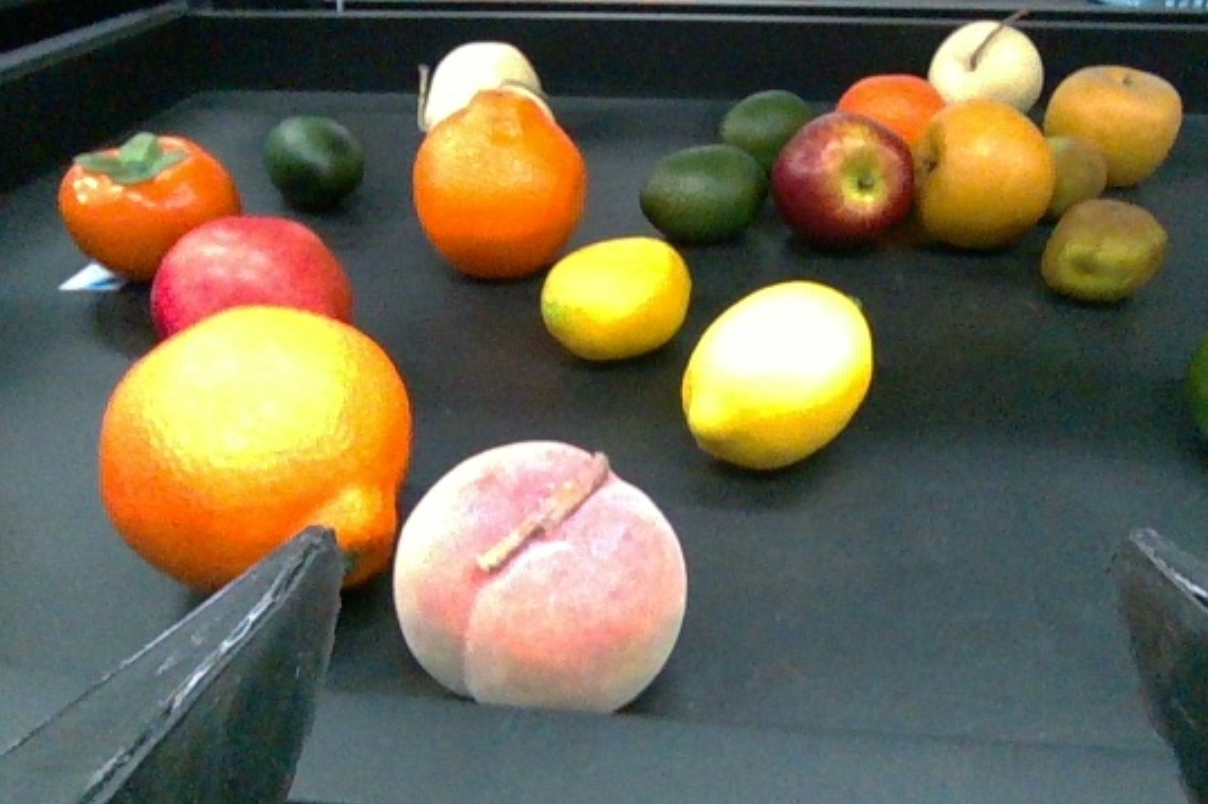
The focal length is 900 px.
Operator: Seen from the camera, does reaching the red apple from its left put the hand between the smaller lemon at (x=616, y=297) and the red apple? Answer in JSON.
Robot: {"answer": "yes"}
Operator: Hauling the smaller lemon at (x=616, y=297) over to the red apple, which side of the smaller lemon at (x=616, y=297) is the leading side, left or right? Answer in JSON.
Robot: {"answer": "right"}
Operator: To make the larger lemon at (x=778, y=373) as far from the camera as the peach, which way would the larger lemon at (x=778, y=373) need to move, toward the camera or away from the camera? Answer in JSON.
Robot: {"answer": "toward the camera"}
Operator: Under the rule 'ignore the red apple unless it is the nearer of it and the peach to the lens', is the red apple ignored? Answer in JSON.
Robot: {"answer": "yes"}
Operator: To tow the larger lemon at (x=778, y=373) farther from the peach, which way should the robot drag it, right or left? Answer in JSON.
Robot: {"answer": "right"}
